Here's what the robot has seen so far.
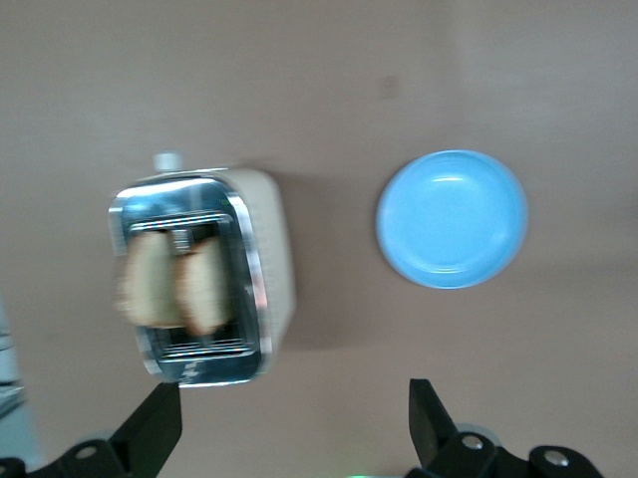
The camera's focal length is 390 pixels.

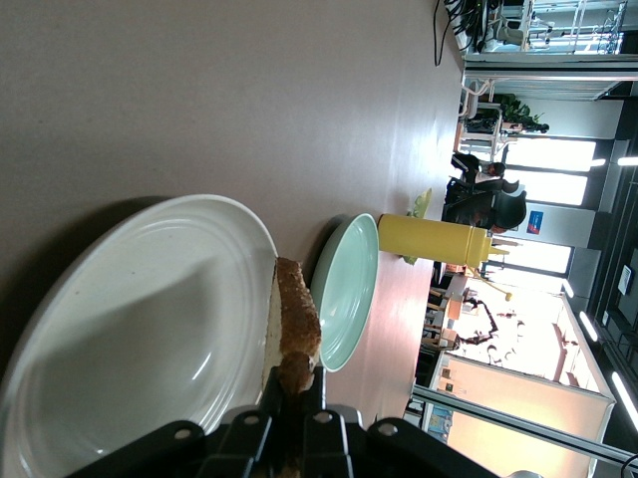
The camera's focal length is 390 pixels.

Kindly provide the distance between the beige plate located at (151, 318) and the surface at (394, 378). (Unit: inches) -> 38.9 inches
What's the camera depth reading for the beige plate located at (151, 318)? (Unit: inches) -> 8.6 inches
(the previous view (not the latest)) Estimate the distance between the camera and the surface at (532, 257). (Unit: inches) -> 22.3 inches
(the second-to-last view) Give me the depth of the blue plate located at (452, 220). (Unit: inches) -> 21.9 inches
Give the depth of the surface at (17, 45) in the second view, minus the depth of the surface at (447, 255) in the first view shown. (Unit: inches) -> -16.7 inches
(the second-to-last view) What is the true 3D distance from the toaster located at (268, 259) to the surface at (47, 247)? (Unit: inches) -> 16.5 inches
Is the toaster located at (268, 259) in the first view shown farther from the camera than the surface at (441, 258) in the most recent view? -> Nope
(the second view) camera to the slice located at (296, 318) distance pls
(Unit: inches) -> 6.3 inches
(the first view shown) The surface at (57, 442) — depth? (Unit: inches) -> 28.0 inches
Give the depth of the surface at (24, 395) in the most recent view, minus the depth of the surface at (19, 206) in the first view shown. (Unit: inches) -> -18.0 inches
